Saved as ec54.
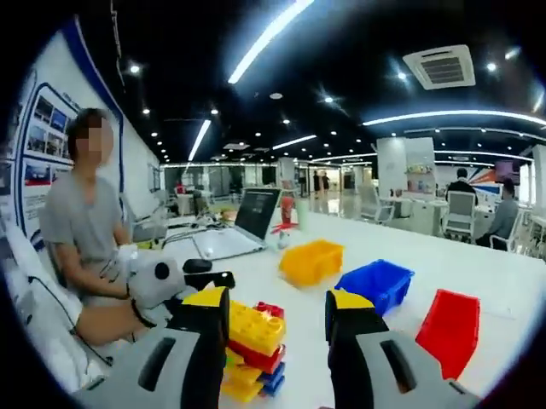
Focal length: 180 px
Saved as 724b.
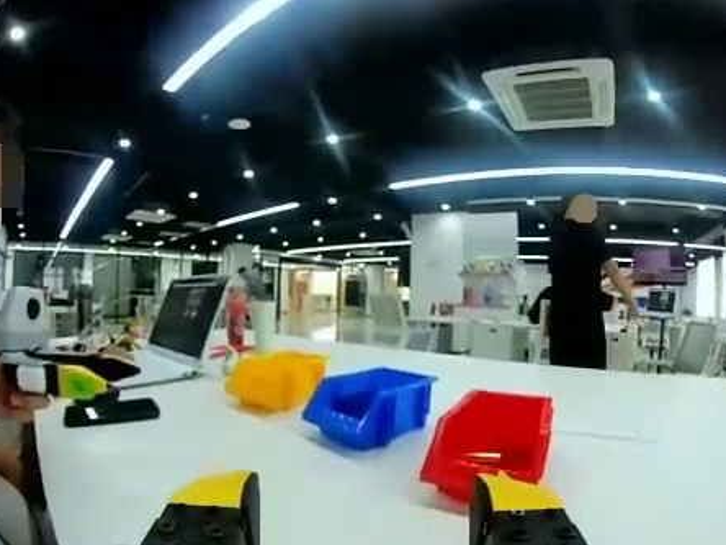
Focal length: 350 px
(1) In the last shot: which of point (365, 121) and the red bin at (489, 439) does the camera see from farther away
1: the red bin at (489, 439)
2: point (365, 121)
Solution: 2
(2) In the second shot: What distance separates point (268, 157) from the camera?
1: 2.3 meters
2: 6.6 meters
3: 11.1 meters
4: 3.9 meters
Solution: 4
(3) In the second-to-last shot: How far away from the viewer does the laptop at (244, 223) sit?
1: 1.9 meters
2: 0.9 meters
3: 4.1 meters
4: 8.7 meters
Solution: 2
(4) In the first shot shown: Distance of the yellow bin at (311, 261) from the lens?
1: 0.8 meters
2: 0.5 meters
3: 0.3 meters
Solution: 2
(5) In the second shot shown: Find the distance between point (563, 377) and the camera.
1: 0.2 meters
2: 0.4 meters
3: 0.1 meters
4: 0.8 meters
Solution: 4
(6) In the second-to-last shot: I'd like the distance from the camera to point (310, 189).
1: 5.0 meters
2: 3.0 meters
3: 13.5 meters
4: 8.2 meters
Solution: 1
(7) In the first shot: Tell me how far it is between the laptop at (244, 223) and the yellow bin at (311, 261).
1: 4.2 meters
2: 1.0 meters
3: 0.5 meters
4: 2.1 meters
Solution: 3
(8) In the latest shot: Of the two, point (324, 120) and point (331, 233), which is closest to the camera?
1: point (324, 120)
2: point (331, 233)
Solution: 1
